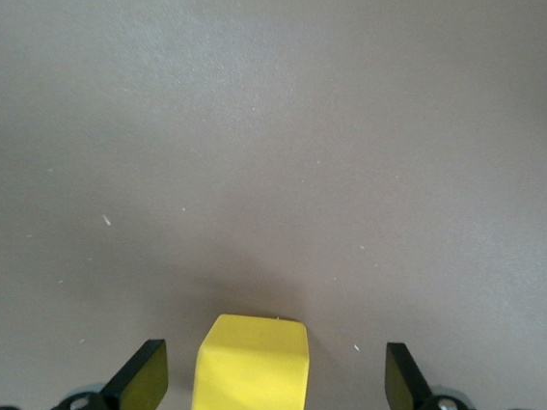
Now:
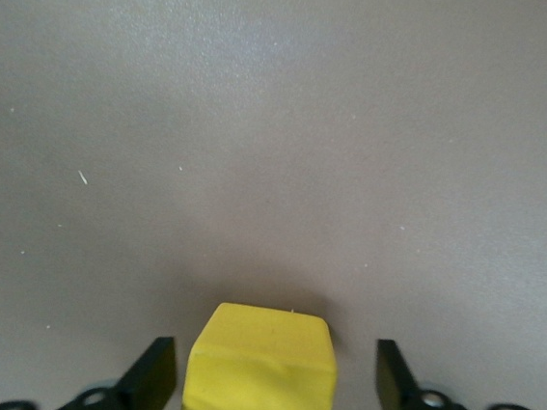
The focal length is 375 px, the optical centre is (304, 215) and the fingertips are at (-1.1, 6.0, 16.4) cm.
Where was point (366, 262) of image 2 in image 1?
[334, 276]
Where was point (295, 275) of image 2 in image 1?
[278, 289]
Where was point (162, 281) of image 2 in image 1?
[172, 299]
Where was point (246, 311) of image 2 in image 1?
[240, 320]
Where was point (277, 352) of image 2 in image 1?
[263, 349]
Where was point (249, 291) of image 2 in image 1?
[242, 304]
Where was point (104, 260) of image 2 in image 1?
[126, 285]
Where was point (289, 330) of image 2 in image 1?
[274, 333]
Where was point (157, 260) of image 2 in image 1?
[168, 283]
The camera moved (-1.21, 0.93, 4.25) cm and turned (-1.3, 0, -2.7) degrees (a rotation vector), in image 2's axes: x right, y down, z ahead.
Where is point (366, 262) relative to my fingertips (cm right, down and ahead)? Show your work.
Same point in image 1: (334, 276)
Lens distortion: small
Corrected for the turn = (334, 276) rotated by (1.3, 0, 2.7) degrees = (331, 269)
Disparity in x = 331 - 366 = -35 px
Pixels from centre = 331 - 304 = 27 px
Depth = (focal length · move right - pixels from centre · move ahead) / disparity = (375 · (-1.21) - 27 · 4.25) / (-35) = (-453.75 - 114.75) / (-35) = -568.5 / (-35) = 16.2 cm
Right of the camera = (x - centre x) · depth / focal length = (366 - 304) · 16.2 / 375 = 2.7 cm
Down from the camera = (y - centre y) · depth / focal length = (262 - 215) · 16.2 / 375 = 2.0 cm
From the fingertips = (right, down, depth) - fingertips = (2.7, 2.0, 16.2) - (-1.1, 6.0, 16.4) = (3.8, -4.0, -0.2) cm
Would the fingertips close on that exact spot? no
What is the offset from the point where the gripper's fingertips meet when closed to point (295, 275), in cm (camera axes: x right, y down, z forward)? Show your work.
Same point in image 1: (278, 289)
Lens distortion: small
Corrected for the turn = (278, 289) rotated by (1.3, 0, 2.7) degrees = (275, 279)
Disparity in x = 275 - 295 = -20 px
Pixels from centre = 275 - 304 = -29 px
Depth = (focal length · move right - pixels from centre · move ahead) / disparity = (375 · (-1.21) - (-29) · 4.25) / (-20) = (-453.75 - (-123.25)) / (-20) = -330.5 / (-20) = 16.5 cm
Right of the camera = (x - centre x) · depth / focal length = (295 - 304) · 16.5 / 375 = -0.4 cm
Down from the camera = (y - centre y) · depth / focal length = (275 - 215) · 16.5 / 375 = 2.6 cm
From the fingertips = (right, down, depth) - fingertips = (-0.4, 2.6, 16.5) - (-1.1, 6.0, 16.4) = (0.7, -3.4, 0.1) cm
Would the fingertips close on that exact spot? no
